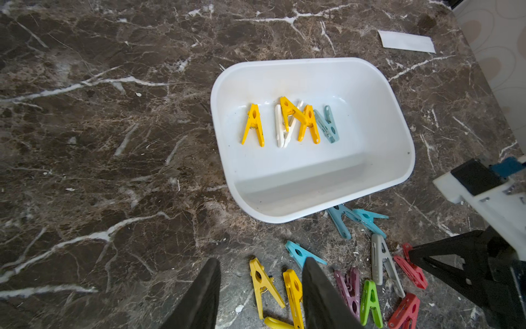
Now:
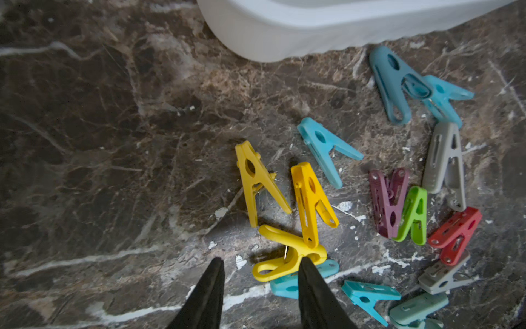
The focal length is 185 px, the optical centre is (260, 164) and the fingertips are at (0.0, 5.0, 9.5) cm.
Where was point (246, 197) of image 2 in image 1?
[256, 296]
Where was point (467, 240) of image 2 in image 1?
[414, 321]
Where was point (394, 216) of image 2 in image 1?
[355, 305]
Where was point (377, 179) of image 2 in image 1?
[339, 277]
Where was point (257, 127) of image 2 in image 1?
[261, 247]
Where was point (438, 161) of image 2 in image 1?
[376, 261]
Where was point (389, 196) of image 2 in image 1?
[349, 289]
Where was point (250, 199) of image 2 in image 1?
[258, 298]
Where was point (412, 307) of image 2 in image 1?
out of view
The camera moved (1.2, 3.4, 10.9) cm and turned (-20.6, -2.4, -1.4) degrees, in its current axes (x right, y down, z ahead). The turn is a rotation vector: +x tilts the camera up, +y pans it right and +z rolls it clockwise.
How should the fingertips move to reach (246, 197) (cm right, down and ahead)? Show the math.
In image 1: (256, 296)
Lens distortion: small
Corrected for the turn = (256, 296) rotated by (20.6, 2.4, 1.4) degrees = (262, 213)
Shift in x = 262 - 246 = 16 px
Pixels from centre = 262 - 260 = 2 px
Depth = (focal length * move right - pixels from centre * move ahead) / shift = (185 * 1.2 - 2 * 10.9) / 16 = (222 - 21.8) / 16 = 200.2 / 16 = 12.5 cm
Right of the camera = (x - centre x) * depth / focal length = (246 - 260) * 12.5 / 185 = -0.9 cm
Down from the camera = (y - centre y) * depth / focal length = (197 - 164) * 12.5 / 185 = 2.2 cm
Offset = (right, down, depth) - fingertips = (-0.9, 2.2, 12.5) - (0.0, 5.0, 9.5) = (-0.9, -2.8, 3.0) cm
Is that point where the fingertips would close? no
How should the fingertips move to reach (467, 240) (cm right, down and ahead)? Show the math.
In image 1: (414, 321)
Lens distortion: small
Corrected for the turn = (414, 321) rotated by (20.6, 2.4, 1.4) degrees = (393, 236)
Shift in x = 393 - 467 = -74 px
Pixels from centre = 393 - 260 = 133 px
Depth = (focal length * move right - pixels from centre * move ahead) / shift = (185 * 1.2 - 133 * 10.9) / (-74) = (222 - 1449.7) / (-74) = -1227.7 / (-74) = 16.6 cm
Right of the camera ~ 18.8 cm
Down from the camera ~ 6.4 cm
Offset = (right, down, depth) - fingertips = (18.8, 6.4, 16.6) - (0.0, 5.0, 9.5) = (18.8, 1.4, 7.1) cm
Is that point where the fingertips would close? no
